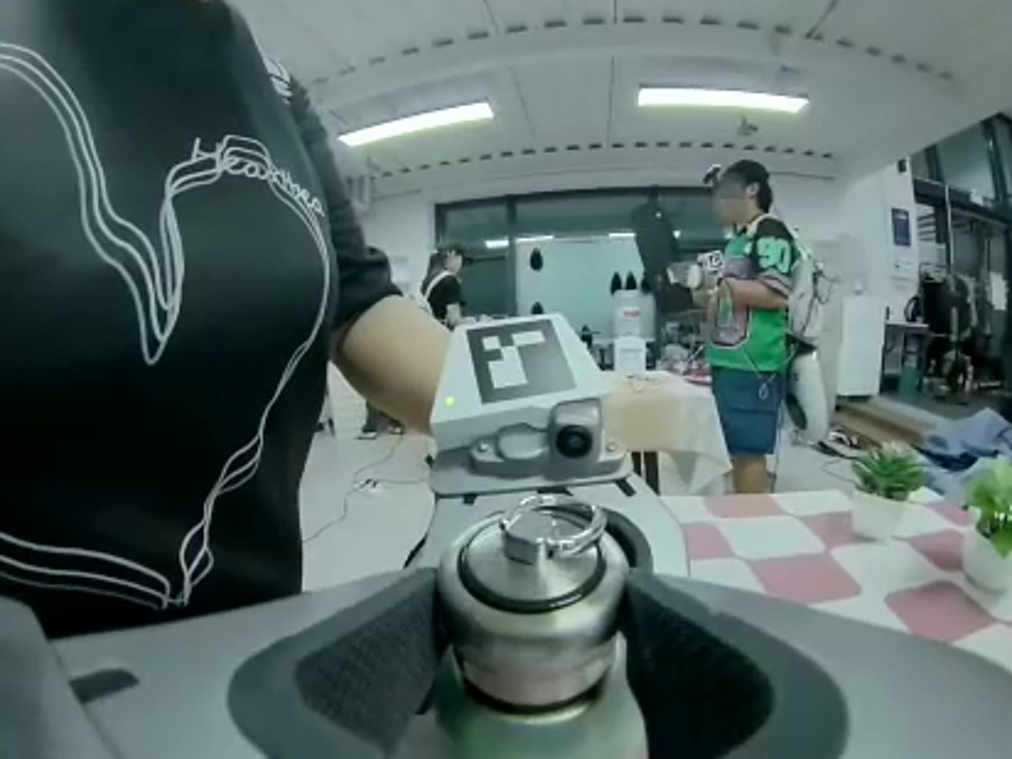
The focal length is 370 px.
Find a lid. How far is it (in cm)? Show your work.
Location: (541, 558)
Opposite edges: (463, 555), (600, 555)
Span in pixels = 600 − 463 = 137 px
Real span ≈ 3.5 cm
Distance from the camera = focal length × real span ÷ span in pixels = 370 × 3.5 ÷ 137 = 9.5 cm
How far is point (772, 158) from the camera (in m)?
3.14
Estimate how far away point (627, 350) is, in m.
3.63
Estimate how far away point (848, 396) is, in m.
3.15
